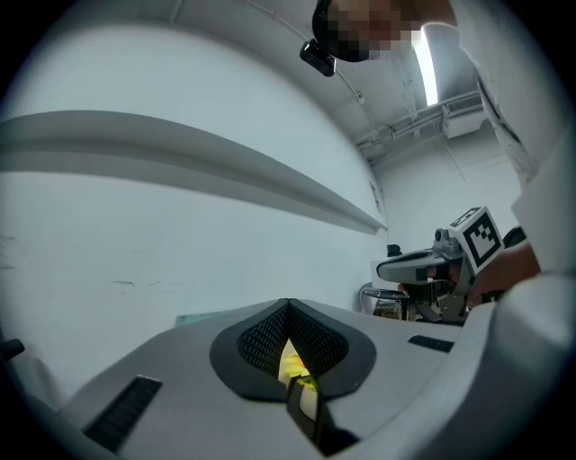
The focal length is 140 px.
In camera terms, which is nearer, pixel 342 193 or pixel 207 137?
pixel 207 137

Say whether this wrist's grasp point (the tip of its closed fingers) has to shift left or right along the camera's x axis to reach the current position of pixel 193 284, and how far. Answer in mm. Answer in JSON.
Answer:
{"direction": "left", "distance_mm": 337}

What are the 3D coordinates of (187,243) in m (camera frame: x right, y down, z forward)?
(-0.355, 0.036, 0.401)

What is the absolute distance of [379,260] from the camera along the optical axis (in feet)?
3.247

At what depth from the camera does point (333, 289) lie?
906 millimetres

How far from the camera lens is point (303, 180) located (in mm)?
711

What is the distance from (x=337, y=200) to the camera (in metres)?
0.994

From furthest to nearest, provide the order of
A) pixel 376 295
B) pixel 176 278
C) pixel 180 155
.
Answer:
pixel 376 295
pixel 180 155
pixel 176 278

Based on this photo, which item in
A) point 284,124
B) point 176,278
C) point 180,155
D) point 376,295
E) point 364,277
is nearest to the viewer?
point 176,278

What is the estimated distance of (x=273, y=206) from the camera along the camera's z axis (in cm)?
68.9

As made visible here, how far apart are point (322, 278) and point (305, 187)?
591 millimetres

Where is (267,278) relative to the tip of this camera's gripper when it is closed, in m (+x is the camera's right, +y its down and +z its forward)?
(-0.112, 0.152, 0.476)

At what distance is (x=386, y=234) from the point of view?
230.1 cm

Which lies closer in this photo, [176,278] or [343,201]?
[176,278]

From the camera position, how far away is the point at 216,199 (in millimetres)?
497

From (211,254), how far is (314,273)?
0.586 m

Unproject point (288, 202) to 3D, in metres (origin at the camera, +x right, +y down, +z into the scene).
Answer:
(-0.014, -0.178, 0.770)

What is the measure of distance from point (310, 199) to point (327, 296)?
0.666 meters

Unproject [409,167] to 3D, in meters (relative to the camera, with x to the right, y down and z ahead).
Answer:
(2.384, -1.335, 2.064)

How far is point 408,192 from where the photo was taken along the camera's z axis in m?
2.089

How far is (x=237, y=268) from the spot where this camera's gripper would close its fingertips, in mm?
460

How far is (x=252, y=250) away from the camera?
565mm

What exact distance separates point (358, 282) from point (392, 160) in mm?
2793

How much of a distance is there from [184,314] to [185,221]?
31.7cm

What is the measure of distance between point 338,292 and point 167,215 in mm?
1098

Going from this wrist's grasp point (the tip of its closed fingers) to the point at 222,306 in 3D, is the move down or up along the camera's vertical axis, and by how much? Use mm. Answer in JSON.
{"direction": "down", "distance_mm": 218}

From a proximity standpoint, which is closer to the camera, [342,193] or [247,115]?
[247,115]
